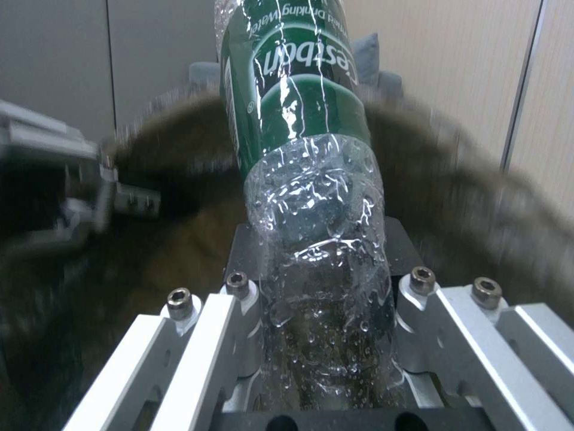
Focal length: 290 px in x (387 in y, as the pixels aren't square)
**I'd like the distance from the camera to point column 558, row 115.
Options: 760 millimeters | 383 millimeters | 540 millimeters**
760 millimeters

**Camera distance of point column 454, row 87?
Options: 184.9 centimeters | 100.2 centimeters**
100.2 centimeters

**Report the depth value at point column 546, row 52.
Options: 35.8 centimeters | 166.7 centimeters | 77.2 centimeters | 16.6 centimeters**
77.2 centimeters

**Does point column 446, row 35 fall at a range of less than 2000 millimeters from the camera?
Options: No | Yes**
Yes

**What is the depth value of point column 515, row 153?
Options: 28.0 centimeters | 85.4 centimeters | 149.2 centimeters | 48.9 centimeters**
85.4 centimeters

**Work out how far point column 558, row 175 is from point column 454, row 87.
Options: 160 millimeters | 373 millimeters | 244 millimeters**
373 millimeters

